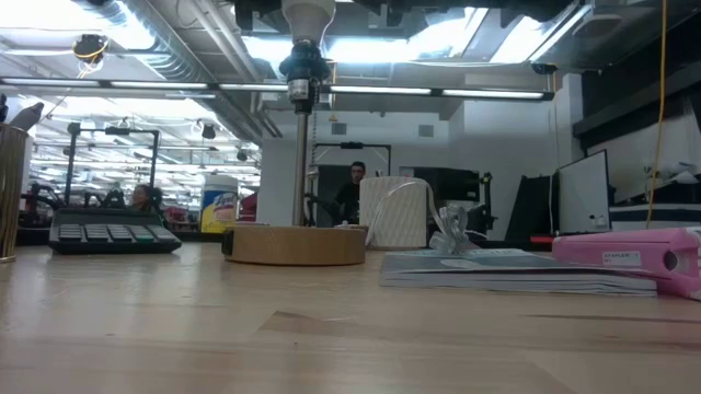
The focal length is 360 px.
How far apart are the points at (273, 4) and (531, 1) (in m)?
0.29
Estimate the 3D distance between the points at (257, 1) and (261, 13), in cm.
1.3
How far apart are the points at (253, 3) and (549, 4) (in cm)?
32.6
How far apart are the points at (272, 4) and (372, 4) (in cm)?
11.6
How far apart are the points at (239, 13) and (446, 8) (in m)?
0.24
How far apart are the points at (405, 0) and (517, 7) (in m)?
0.11
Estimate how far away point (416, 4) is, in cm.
39.5
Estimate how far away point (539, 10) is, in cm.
39.0
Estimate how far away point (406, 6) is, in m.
0.40
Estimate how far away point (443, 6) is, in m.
0.40
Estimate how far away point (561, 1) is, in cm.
37.1
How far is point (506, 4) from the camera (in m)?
0.38
